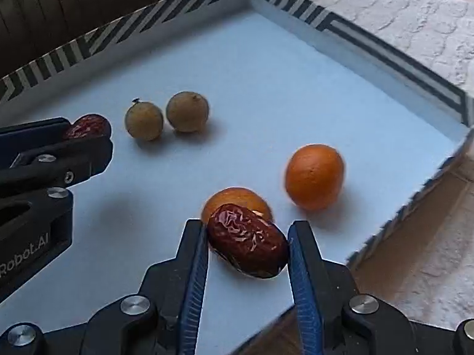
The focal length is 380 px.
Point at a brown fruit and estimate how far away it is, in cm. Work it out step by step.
Pixel: (252, 245)
Endpoints: (210, 217), (284, 266)
Span in the image = √((284 − 210)² + (266 − 217)²) = 89 px
True span ≈ 2.8 cm
Depth = focal length × true span / span in the image = 380 × 2.8 / 89 = 12.0 cm
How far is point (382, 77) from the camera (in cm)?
23.4
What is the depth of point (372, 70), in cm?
23.9
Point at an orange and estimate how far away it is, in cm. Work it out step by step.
Pixel: (314, 173)
Endpoints: (314, 144), (314, 210)
Span in the image = 210 − 144 = 66 px
True span ≈ 3.0 cm
Depth = focal length × true span / span in the image = 380 × 3.0 / 66 = 17.3 cm
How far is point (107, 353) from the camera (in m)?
0.061
